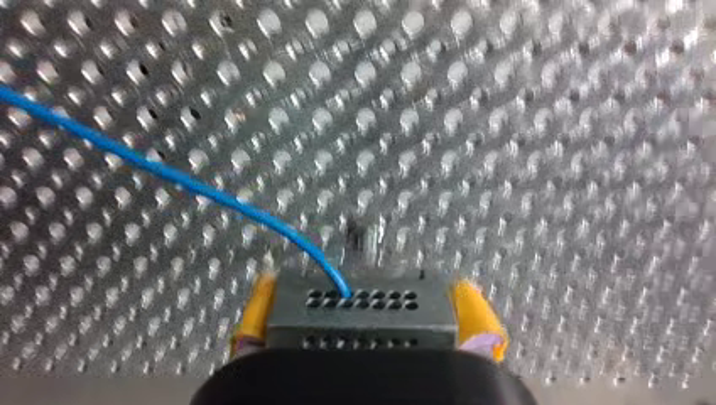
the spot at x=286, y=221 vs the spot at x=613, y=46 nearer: spot at x=613, y=46
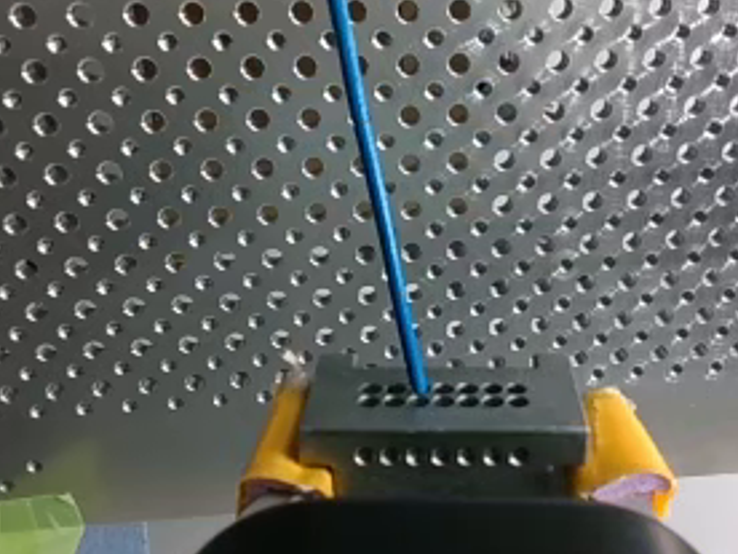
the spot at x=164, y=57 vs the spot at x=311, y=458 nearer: spot at x=311, y=458
